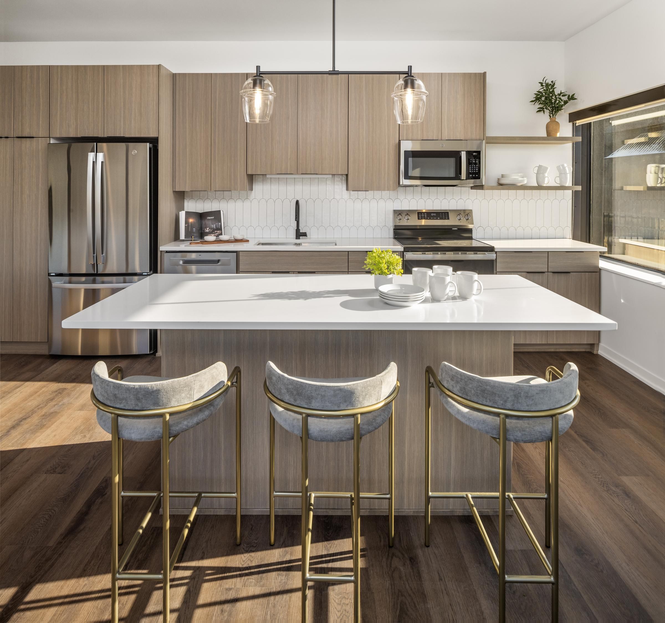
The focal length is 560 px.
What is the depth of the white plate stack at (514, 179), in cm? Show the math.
Edges: (497, 179), (527, 179)
True size ≈ 26.4 cm
Size in the image = 527 - 497 = 30 px
Distance from the camera = focal length * true size / size in the image = 560 * 26.4 / 30 = 492.8 cm
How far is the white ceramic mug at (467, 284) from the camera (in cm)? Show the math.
Edges: (456, 285), (482, 285)
True size ≈ 10.6 cm
Size in the image = 482 - 456 = 26 px
Distance from the camera = focal length * true size / size in the image = 560 * 10.6 / 26 = 228.3 cm
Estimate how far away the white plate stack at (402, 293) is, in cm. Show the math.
Edges: (378, 295), (425, 295)
True size ≈ 18.0 cm
Size in the image = 425 - 378 = 47 px
Distance from the camera = focal length * true size / size in the image = 560 * 18.0 / 47 = 214.5 cm
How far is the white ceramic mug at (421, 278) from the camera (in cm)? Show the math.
Edges: (425, 267), (425, 292)
True size ≈ 10.1 cm
Size in the image = 292 - 267 = 25 px
Distance from the camera = focal length * true size / size in the image = 560 * 10.1 / 25 = 226.2 cm
